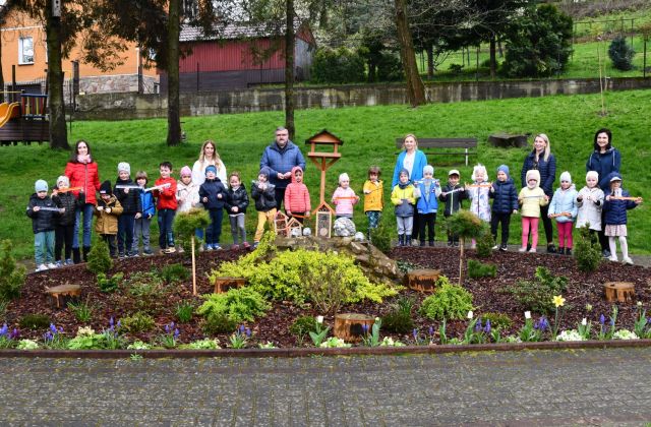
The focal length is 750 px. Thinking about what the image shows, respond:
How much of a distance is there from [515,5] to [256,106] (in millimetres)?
12448

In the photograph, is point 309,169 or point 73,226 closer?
point 73,226

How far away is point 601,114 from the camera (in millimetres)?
24672

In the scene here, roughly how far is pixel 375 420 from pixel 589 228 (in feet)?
27.2

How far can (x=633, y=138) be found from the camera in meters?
21.7

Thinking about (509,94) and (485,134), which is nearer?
(485,134)

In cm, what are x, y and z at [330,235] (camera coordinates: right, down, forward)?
(8, 36, 1245)

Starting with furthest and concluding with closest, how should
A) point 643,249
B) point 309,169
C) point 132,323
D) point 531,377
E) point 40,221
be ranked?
1. point 309,169
2. point 643,249
3. point 40,221
4. point 132,323
5. point 531,377

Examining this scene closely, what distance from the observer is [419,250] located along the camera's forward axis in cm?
1348

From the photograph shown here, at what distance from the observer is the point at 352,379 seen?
673 cm

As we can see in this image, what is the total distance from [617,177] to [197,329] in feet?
26.1

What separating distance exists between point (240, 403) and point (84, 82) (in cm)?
4132

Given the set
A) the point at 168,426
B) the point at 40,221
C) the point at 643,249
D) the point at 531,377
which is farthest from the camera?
the point at 643,249

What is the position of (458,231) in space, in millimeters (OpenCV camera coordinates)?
(1874, 251, 10648)

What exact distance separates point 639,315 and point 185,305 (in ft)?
17.6

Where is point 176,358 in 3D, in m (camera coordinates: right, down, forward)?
(-1.46, 1.42, 7.39)

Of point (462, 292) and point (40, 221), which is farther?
point (40, 221)

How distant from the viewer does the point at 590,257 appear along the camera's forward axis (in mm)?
11141

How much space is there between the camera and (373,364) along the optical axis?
7195 millimetres

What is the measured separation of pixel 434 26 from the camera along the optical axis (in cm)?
3456

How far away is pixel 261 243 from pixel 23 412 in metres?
5.01

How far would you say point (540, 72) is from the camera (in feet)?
113

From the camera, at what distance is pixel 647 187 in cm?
1811
